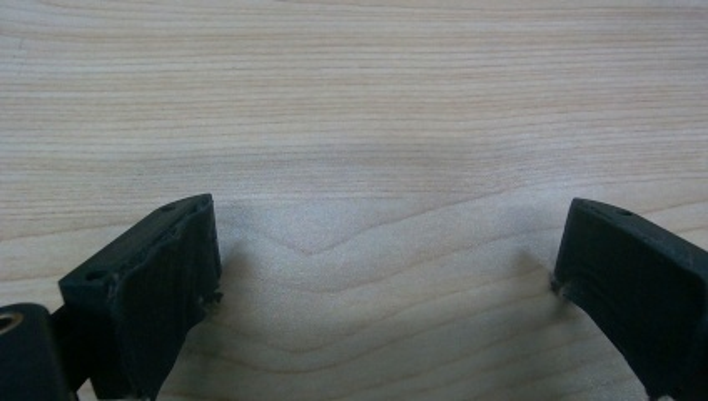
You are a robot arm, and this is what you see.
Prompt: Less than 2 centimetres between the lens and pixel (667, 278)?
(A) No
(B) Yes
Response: A

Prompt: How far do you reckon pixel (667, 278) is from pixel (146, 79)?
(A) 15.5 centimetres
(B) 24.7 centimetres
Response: A

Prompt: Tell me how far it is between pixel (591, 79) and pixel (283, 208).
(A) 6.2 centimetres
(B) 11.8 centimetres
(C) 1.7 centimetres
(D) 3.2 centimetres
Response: B

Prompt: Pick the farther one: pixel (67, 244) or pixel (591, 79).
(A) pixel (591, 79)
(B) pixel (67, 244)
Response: A

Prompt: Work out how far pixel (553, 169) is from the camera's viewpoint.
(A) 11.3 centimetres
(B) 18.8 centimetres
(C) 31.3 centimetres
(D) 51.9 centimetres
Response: A

